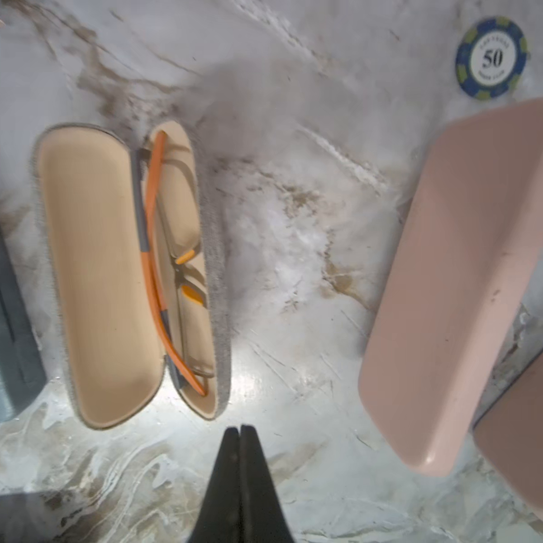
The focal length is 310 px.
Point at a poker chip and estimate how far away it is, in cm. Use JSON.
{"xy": [492, 57], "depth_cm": 18.1}
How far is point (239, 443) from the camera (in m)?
0.085
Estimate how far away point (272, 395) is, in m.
0.226
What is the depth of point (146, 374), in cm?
19.7
